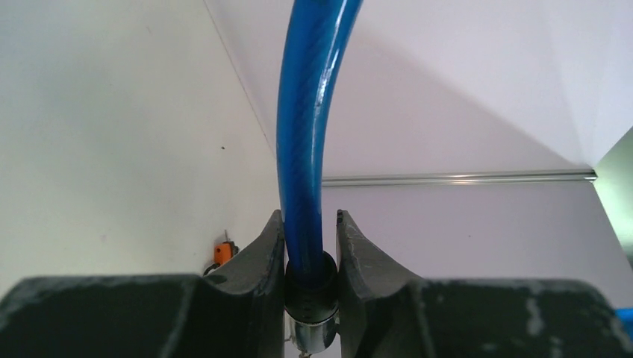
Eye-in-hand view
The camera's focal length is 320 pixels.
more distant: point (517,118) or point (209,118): point (517,118)
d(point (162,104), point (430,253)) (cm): 77
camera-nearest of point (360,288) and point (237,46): point (360,288)
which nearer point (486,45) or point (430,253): point (486,45)
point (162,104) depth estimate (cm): 45
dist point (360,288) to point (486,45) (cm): 71
